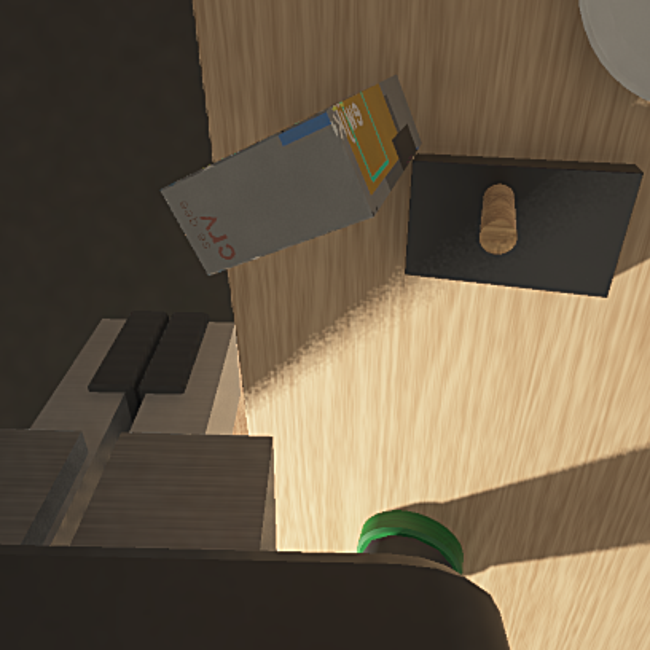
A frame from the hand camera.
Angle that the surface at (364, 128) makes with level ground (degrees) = 90
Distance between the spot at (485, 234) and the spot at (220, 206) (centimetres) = 11.2
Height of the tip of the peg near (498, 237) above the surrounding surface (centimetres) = 5.7
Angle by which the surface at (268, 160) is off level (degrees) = 0
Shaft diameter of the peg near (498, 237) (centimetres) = 1.5
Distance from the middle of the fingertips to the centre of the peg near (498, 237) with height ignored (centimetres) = 7.1
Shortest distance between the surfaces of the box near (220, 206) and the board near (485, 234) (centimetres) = 0.4
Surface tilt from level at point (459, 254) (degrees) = 0
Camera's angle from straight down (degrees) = 36
